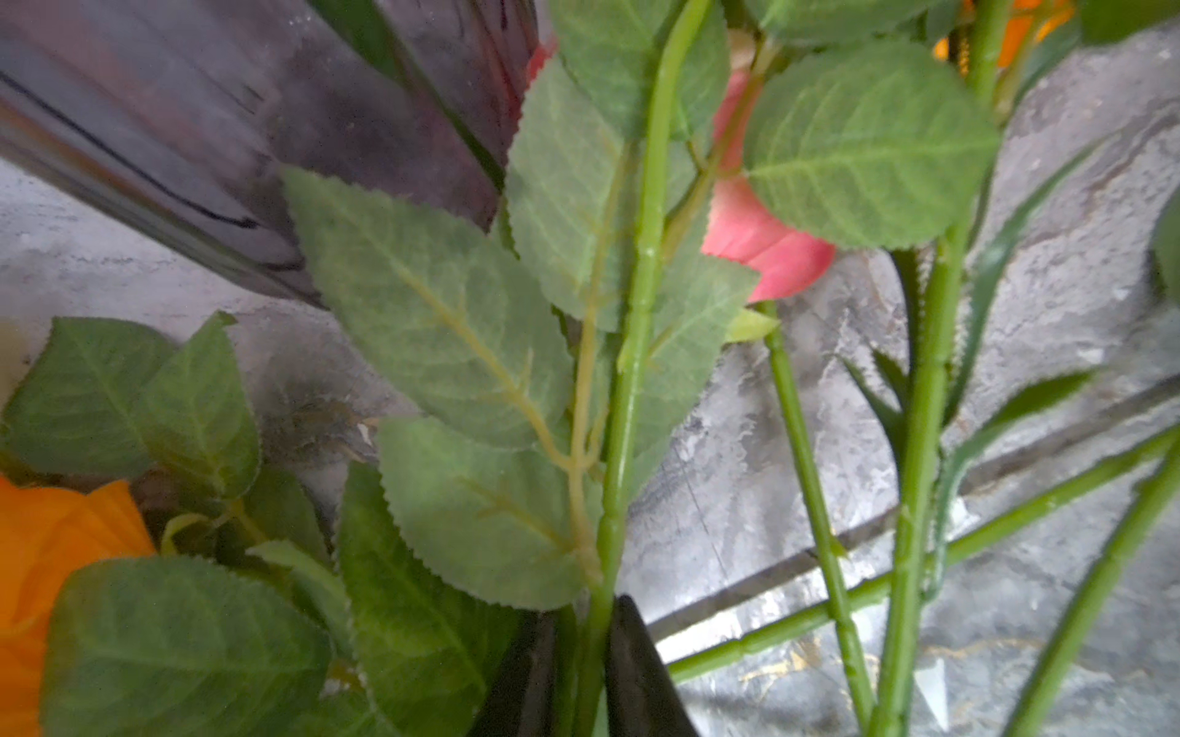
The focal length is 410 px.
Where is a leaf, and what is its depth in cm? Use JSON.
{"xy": [870, 136], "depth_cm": 7.1}
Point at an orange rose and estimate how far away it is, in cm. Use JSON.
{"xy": [104, 523], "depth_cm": 10.0}
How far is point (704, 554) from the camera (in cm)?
12.2
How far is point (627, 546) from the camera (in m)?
0.123
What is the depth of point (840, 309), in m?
0.123
